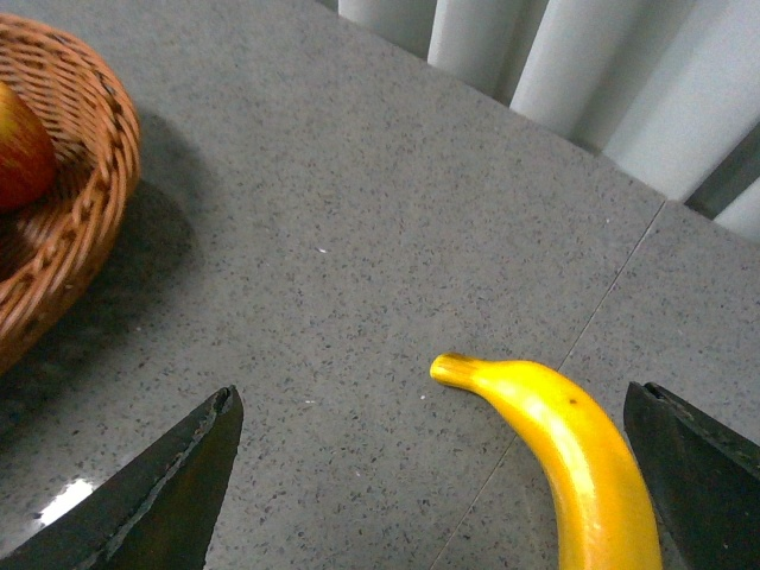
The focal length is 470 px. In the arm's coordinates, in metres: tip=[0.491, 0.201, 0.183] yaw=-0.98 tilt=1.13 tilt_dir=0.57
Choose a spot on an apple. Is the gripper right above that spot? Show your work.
Apple: pixel (27, 154)
Spot straight below the gripper: (380, 516)
Offset right in the picture ≈ -0.195 m
Offset up in the picture ≈ 0.160 m
Picture right, in the arm's axes = (cos(yaw), sin(yaw)) = (cos(-0.98), sin(-0.98)) = (0.557, -0.830)
Picture up, in the arm's axes = (-sin(yaw), cos(yaw)) = (0.830, 0.557)
Move = offset right × picture right + offset up × picture up = -0.195 × (0.557, -0.830) + 0.160 × (0.830, 0.557) = (0.024, 0.251) m
New position = tip + move = (0.491, 0.201) + (0.024, 0.251) = (0.515, 0.452) m
Distance to move = √(0.024² + 0.251²) = 0.252 m
Lined up (within 0.02 m)? 0.252 ≥ 0.02, so no
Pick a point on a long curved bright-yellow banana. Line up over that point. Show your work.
Long curved bright-yellow banana: pixel (606, 515)
Spot straight below the gripper: (380, 516)
Offset right in the picture ≈ 0.091 m
Offset up in the picture ≈ -0.004 m
Picture right, in the arm's axes = (cos(yaw), sin(yaw)) = (cos(-0.98), sin(-0.98)) = (0.557, -0.830)
Picture up, in the arm's axes = (-sin(yaw), cos(yaw)) = (0.830, 0.557)
Move = offset right × picture right + offset up × picture up = 0.091 × (0.557, -0.830) + (-0.004) × (0.830, 0.557) = (0.047, -0.078) m
New position = tip + move = (0.491, 0.201) + (0.047, -0.078) = (0.538, 0.123) m
Distance to move = √(0.047² + (-0.078)²) = 0.091 m
Lined up to begin with (within 0.02 m)? 0.091 ≥ 0.02, so no
